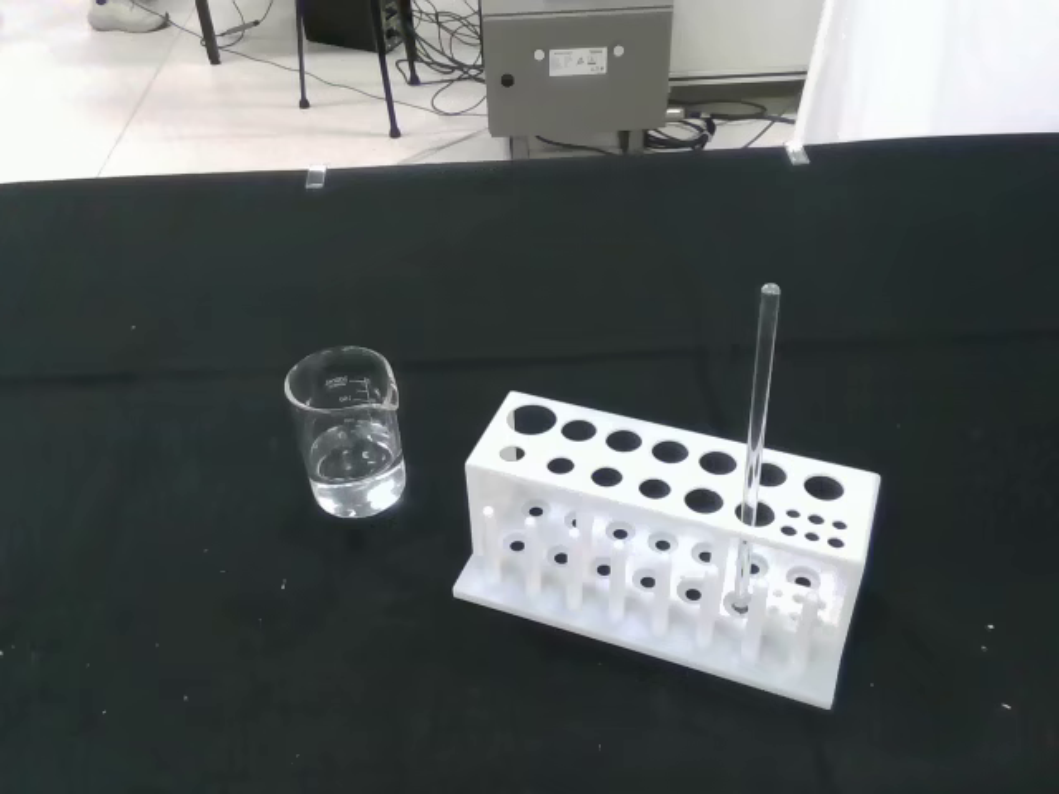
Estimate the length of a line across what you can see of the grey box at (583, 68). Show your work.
True span ≈ 44.8 cm
Edge pixels: (487, 68), (667, 68)
Span in pixels = 667 - 487 = 180 px
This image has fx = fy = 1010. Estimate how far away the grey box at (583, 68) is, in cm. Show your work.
Depth = focal length · true span / span in pixels = 1010 · 44.8 / 180 = 251.4 cm
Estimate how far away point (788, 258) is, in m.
0.91
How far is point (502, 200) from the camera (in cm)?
100.4
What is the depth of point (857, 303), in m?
0.86
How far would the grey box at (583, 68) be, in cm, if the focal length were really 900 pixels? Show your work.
Depth = focal length · true span / span in pixels = 900 · 44.8 / 180 = 224.0 cm
